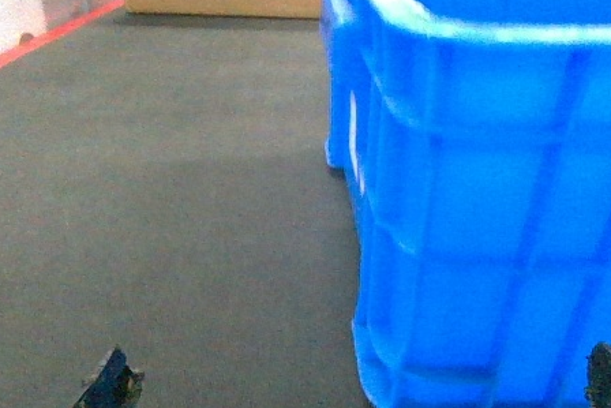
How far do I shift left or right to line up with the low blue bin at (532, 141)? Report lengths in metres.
About 0.059 m to the right.
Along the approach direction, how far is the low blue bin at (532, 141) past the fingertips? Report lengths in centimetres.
Roughly 8.5 cm ahead of the tips.
